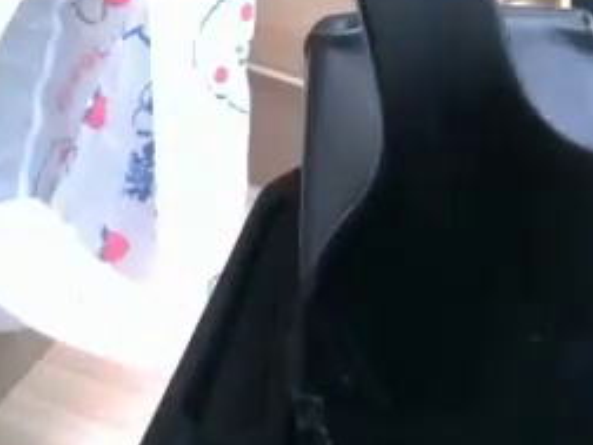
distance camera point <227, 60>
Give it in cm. 48.5
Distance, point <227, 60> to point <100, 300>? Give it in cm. 17.4
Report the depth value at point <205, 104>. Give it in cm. 49.3
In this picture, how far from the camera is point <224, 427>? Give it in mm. 82
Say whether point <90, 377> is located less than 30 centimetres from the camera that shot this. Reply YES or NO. NO
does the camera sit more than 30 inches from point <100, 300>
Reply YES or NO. NO
